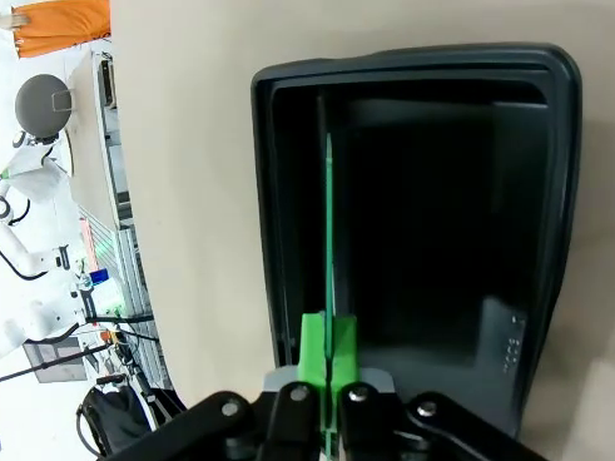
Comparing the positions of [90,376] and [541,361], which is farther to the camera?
[90,376]

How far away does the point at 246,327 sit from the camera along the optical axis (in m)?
0.333

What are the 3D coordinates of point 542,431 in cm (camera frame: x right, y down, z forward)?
(9.0, 7.8, 14.3)

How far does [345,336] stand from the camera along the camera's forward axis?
0.148 metres

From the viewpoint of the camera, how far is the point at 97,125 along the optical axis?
1298 mm

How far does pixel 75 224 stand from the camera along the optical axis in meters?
2.525

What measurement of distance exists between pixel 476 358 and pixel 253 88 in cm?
14.5

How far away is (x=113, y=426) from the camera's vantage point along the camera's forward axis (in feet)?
4.906

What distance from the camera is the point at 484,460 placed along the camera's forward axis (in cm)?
8.6

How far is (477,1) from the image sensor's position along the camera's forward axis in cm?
12.7

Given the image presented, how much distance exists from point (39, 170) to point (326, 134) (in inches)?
59.54

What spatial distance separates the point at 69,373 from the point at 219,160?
8.863ft

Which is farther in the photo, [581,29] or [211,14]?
[211,14]

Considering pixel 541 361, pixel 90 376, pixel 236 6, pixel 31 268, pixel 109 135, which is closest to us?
pixel 541 361

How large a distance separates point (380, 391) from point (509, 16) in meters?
0.122

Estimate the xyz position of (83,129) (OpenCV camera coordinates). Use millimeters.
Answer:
(-827, -364, 1476)

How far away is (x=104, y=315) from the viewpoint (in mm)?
1460
